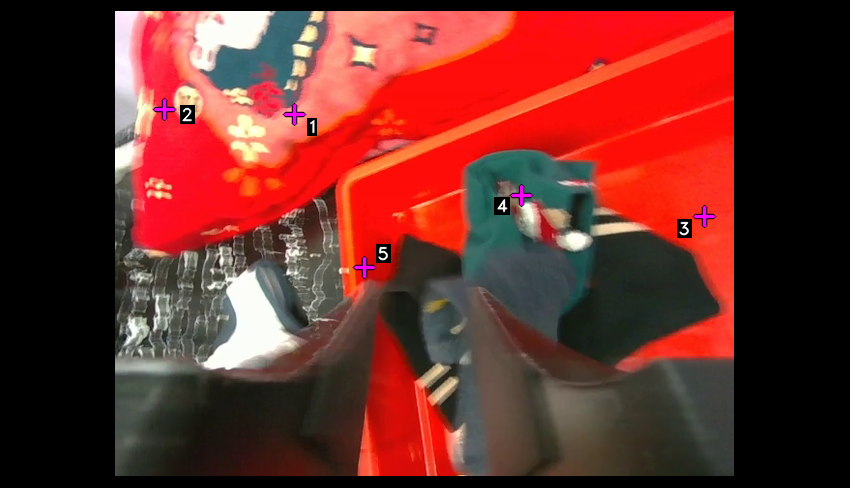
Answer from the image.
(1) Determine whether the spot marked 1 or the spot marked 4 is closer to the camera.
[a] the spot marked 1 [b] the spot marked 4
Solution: [b] the spot marked 4
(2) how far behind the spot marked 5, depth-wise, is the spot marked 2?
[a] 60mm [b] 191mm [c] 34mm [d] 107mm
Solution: [a] 60mm
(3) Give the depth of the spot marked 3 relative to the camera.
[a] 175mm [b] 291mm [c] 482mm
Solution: [b] 291mm
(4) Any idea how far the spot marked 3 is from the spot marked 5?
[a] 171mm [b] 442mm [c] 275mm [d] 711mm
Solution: [c] 275mm
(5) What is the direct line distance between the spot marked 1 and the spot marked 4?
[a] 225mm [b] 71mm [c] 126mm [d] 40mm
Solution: [a] 225mm
